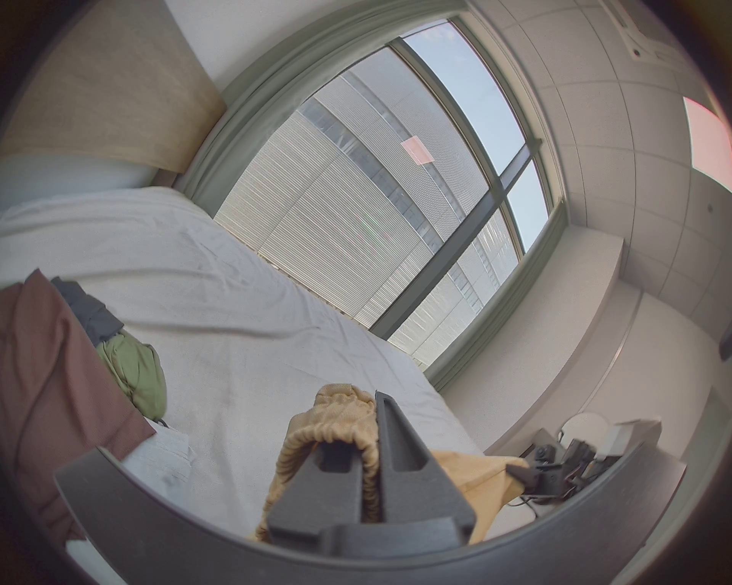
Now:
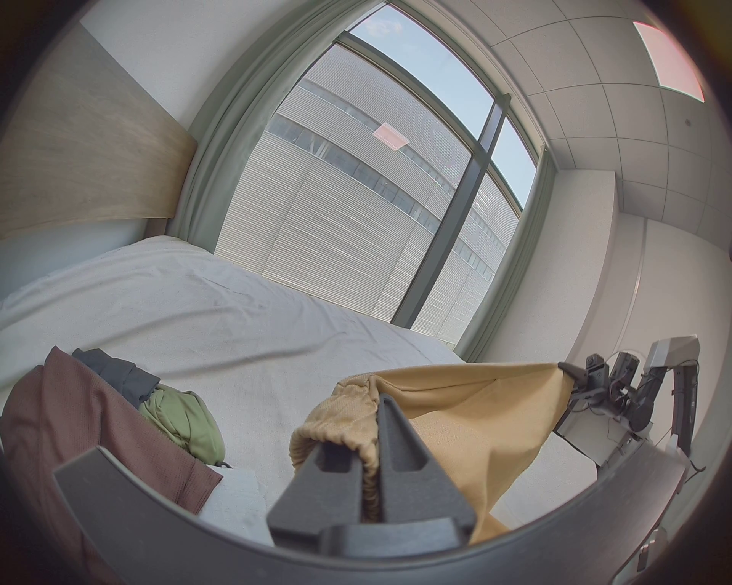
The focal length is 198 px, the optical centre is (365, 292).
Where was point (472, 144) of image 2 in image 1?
[493, 178]
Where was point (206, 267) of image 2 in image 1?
[201, 230]
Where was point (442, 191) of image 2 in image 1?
[453, 215]
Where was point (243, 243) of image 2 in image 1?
[244, 215]
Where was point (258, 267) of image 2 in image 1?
[253, 242]
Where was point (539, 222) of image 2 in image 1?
[537, 269]
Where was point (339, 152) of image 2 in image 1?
[364, 153]
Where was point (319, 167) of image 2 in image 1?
[341, 162]
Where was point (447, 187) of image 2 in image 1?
[459, 213]
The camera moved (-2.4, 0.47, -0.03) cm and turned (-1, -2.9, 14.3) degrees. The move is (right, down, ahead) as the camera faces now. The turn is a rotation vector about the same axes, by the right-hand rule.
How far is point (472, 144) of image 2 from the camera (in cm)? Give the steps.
Match in image 1: (493, 178)
Lens distortion: too large to triangulate
Depth by eye ≈ 131.2 cm
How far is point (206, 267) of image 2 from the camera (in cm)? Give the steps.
Match in image 1: (201, 230)
Lens distortion: too large to triangulate
Depth by eye ≈ 64.2 cm
